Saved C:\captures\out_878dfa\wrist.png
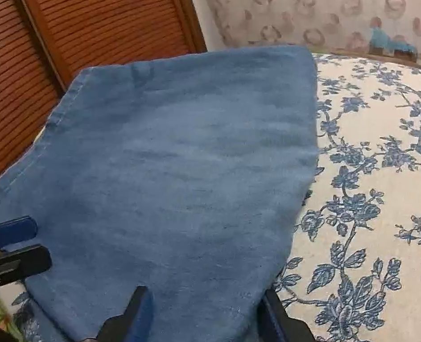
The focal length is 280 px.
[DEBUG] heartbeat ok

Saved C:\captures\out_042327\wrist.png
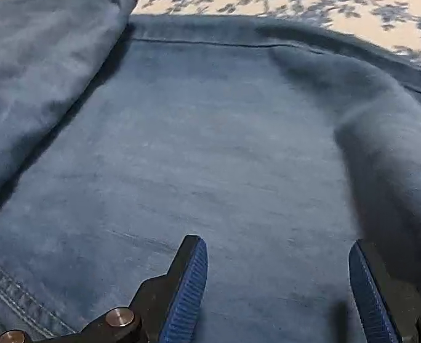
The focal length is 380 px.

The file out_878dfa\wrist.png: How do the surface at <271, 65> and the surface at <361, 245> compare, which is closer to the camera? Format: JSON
{"estimate": "surface at <361, 245>"}
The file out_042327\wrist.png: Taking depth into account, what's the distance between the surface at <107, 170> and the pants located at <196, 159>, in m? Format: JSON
{"estimate_m": 0.048}
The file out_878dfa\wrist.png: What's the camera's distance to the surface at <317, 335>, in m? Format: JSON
{"estimate_m": 0.099}
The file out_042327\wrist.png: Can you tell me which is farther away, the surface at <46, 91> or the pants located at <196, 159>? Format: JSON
{"estimate": "surface at <46, 91>"}
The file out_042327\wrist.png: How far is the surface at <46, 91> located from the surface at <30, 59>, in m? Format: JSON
{"estimate_m": 0.046}
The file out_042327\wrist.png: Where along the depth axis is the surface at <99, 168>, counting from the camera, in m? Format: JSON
{"estimate_m": 0.200}
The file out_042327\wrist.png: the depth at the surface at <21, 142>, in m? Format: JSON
{"estimate_m": 0.205}
